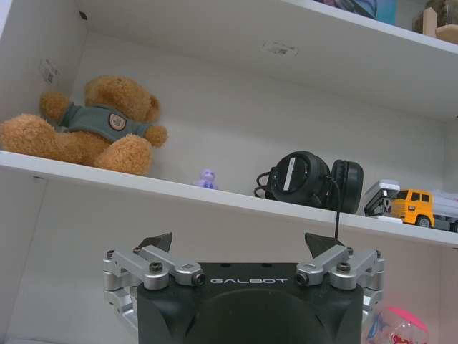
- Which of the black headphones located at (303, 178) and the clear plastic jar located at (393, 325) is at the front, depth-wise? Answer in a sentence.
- That would be the black headphones.
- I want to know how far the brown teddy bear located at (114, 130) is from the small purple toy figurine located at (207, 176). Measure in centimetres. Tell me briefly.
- 18.4 cm
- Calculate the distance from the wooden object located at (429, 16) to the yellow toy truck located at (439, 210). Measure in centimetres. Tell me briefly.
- Approximately 42.5 cm.
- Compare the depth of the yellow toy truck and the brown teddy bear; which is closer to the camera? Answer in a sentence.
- That would be the brown teddy bear.
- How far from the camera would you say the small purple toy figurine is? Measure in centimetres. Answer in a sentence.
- The small purple toy figurine sits about 47.7 cm away.
